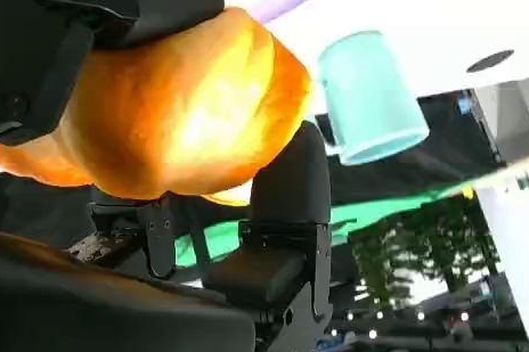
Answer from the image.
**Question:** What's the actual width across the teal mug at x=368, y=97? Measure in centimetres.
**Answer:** Roughly 6.8 centimetres

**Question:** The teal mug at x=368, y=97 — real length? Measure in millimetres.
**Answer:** Roughly 110 millimetres

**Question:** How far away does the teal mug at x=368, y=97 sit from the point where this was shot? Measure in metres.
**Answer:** Roughly 0.357 metres

